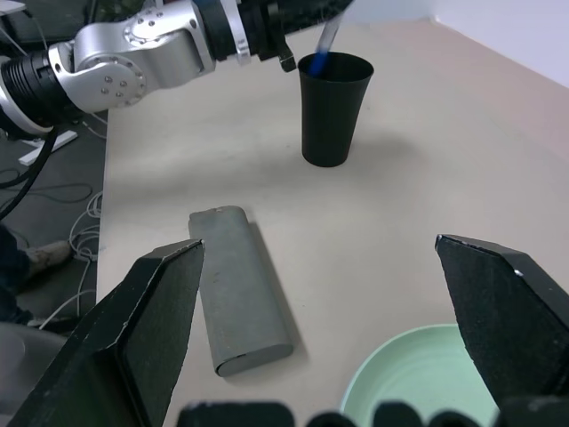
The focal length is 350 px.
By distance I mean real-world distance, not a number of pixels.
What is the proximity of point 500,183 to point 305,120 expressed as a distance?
0.729 feet

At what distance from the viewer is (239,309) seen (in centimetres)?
24.5

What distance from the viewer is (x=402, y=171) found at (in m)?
0.385

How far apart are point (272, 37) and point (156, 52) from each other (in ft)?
0.289

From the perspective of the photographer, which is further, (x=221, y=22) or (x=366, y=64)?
(x=366, y=64)

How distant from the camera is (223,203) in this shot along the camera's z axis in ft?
1.112

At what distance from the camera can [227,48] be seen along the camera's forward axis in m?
0.271

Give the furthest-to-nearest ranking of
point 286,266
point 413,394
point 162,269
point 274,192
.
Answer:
point 274,192 > point 286,266 > point 413,394 > point 162,269

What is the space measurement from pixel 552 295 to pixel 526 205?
353 millimetres

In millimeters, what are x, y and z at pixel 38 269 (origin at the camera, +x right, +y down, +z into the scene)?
(-761, 172, 1087)

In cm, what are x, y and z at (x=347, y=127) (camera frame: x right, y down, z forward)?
(6.9, -9.1, 36.8)

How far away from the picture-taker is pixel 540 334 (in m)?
0.064

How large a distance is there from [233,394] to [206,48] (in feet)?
0.805

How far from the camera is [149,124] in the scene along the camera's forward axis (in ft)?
1.425

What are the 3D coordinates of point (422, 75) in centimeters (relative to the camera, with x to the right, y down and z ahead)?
(22.8, -22.4, 56.0)

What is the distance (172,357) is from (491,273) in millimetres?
74

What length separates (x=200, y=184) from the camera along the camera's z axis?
0.356m

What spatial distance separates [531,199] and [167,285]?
0.404m

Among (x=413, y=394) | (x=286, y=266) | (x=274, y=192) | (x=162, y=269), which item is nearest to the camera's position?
(x=162, y=269)

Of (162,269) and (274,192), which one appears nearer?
(162,269)

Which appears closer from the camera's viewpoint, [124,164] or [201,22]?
[201,22]

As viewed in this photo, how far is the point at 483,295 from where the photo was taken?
0.081 m

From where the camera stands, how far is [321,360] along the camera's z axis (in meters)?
0.237
